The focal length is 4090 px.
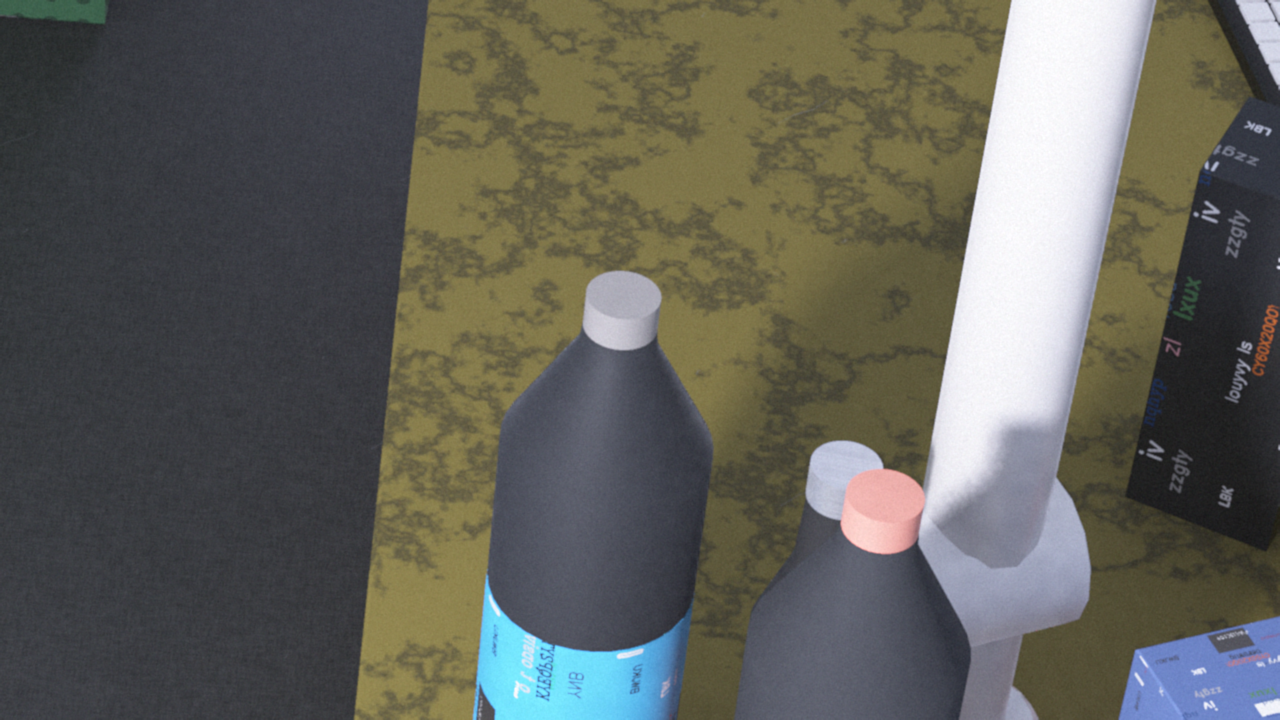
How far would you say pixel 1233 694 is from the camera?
160.8 cm

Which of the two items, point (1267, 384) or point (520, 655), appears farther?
point (1267, 384)

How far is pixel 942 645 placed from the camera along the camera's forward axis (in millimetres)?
1576

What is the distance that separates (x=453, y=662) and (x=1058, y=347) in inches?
14.66

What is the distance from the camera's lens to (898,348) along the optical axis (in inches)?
82.70

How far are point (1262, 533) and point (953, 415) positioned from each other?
0.344m

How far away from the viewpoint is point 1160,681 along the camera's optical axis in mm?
1609

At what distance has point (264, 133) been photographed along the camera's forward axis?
318.6 centimetres

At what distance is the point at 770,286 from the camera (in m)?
2.129

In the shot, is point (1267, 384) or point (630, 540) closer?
point (630, 540)

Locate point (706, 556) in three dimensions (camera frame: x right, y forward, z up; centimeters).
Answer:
(3.2, 196.9, -9.5)

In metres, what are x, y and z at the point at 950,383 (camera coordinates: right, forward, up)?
(0.129, 1.706, -0.010)

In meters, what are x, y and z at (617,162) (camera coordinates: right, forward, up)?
(-0.012, 2.197, 0.106)

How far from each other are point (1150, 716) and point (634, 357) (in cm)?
24.9

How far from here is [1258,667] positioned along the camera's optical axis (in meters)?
1.620

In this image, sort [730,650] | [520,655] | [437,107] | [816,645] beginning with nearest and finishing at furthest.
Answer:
[816,645]
[520,655]
[730,650]
[437,107]

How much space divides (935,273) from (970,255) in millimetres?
482

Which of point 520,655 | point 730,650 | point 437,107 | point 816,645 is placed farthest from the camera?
point 437,107

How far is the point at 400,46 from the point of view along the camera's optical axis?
3.288 m

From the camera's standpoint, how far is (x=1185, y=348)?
195.8 cm

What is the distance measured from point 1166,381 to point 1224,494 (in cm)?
6.8

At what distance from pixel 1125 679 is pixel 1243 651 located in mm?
307

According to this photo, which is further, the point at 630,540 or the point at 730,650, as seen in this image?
the point at 730,650
